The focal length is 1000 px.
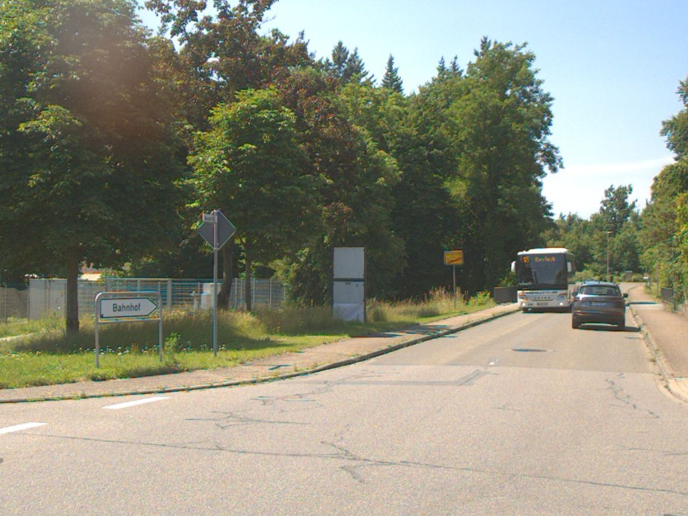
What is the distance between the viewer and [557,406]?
516 inches

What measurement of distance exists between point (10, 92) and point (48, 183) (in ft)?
7.98

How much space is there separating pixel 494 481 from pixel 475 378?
29.2 ft

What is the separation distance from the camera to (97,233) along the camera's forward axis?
961 inches

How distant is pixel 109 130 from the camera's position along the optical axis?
78.1 ft

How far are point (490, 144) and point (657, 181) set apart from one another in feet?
38.3

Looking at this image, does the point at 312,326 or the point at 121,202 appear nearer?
the point at 121,202

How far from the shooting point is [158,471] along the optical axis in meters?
8.13

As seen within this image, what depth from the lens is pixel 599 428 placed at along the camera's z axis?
11123 mm

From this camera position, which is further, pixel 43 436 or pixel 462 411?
pixel 462 411

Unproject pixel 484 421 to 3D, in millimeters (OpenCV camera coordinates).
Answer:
(1590, 1771, 11452)

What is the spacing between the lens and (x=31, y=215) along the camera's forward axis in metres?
26.1

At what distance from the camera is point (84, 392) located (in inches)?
558

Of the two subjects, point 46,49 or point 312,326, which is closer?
point 46,49

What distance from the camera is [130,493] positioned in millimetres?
7275

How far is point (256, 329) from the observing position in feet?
91.1

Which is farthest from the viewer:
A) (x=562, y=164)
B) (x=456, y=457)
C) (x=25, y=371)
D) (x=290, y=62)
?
(x=562, y=164)

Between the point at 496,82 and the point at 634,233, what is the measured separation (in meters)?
23.1

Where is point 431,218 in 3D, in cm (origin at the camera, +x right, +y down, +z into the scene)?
(666, -282, 7669)

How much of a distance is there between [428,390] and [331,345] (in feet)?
30.8

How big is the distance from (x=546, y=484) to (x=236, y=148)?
22.3 meters

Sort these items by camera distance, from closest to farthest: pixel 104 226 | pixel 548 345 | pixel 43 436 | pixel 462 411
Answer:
1. pixel 43 436
2. pixel 462 411
3. pixel 104 226
4. pixel 548 345

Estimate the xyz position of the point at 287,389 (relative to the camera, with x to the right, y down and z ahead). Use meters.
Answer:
(-0.85, 1.88, 14.96)
